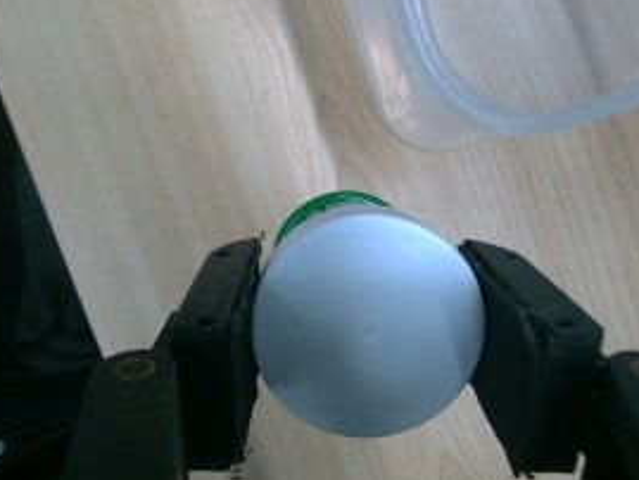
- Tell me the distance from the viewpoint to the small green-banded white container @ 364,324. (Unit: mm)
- 83mm
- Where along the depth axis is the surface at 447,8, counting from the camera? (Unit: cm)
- 23.2cm
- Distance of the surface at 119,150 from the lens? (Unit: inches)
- 9.1in
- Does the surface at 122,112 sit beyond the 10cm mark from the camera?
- yes
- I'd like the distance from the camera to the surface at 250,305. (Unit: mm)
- 87mm
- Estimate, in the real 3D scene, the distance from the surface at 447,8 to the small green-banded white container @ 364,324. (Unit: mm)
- 196mm
